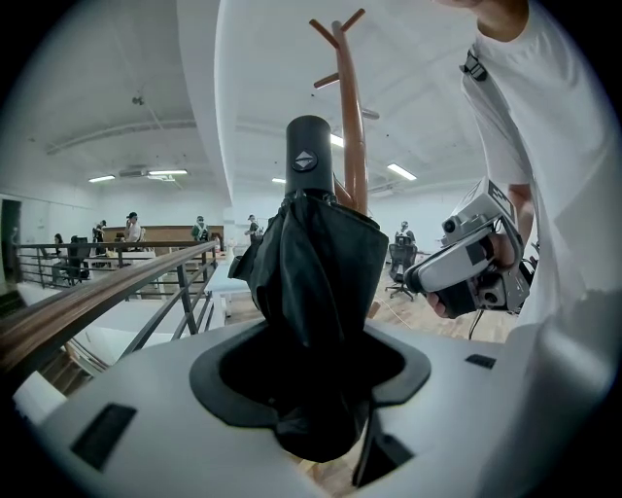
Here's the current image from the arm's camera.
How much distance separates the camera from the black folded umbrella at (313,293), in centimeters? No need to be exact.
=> 8 centimeters.
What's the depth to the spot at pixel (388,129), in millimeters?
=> 2849 millimeters.
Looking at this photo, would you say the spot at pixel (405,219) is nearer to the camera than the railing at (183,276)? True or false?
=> False.
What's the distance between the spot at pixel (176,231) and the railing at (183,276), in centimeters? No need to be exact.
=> 606 centimeters.
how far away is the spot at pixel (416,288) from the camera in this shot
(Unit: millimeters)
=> 118 millimeters.
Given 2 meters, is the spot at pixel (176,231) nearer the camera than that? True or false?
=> False.
